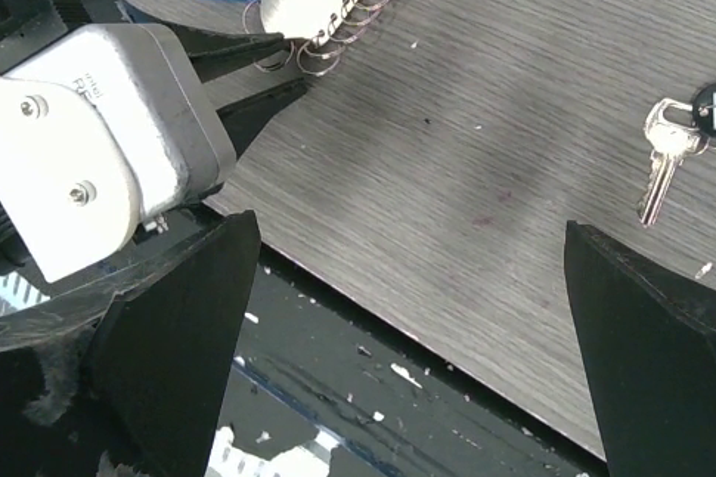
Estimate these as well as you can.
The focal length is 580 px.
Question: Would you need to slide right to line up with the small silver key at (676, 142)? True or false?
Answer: true

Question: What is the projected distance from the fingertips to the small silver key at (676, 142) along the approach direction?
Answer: 7.3 centimetres

